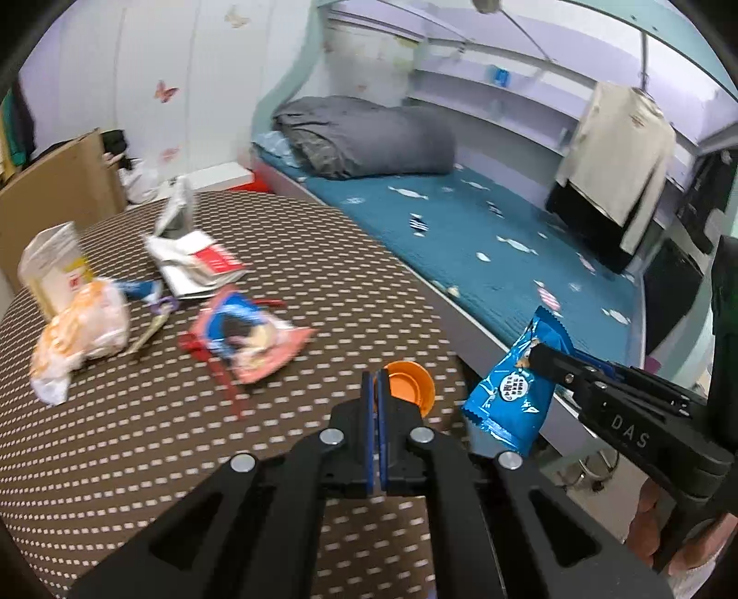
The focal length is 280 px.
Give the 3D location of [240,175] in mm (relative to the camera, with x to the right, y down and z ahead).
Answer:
(-631, -639, 1155)

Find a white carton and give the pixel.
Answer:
[53, 267]

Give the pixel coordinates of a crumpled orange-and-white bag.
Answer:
(79, 337)

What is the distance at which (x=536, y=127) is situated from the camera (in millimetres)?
1179

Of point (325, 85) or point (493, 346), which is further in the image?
point (325, 85)

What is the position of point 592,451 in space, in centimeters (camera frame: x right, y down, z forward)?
(55.1, 35.7, 47.8)

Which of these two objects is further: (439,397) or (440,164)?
(440,164)

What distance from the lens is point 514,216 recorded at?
1211 mm

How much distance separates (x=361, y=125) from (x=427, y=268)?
79.6cm

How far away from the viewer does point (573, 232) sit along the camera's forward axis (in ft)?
4.104

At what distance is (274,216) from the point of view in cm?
31.9

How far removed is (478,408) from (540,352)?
5.1 cm

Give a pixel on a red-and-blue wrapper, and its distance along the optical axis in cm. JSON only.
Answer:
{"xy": [249, 341], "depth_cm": 17.3}

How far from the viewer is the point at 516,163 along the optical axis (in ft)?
4.628

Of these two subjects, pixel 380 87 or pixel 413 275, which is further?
pixel 380 87

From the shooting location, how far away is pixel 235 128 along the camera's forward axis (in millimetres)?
1178

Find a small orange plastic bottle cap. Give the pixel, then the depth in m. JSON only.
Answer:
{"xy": [413, 385], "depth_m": 0.136}

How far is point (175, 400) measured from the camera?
0.149m

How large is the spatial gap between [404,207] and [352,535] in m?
1.056

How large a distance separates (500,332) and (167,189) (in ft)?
4.834

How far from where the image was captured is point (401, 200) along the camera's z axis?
1072 mm
